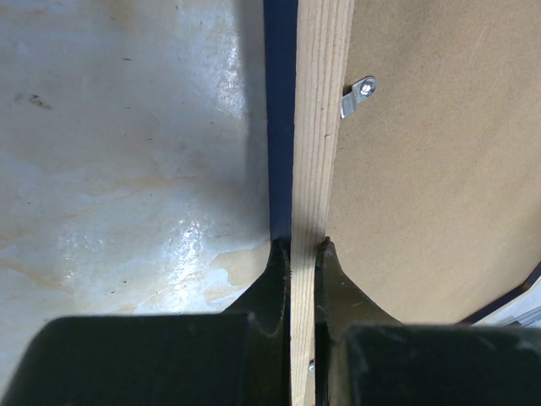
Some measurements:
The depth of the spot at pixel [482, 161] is 19 centimetres.
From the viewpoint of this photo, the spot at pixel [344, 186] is 15 centimetres away.
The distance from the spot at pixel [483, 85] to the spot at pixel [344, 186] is 7 centimetres.
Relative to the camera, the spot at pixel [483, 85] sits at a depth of 15 centimetres.
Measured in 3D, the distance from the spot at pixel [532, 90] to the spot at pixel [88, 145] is 19 centimetres.
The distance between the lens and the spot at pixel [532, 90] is 17 centimetres.
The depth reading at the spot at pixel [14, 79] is 8 centimetres.
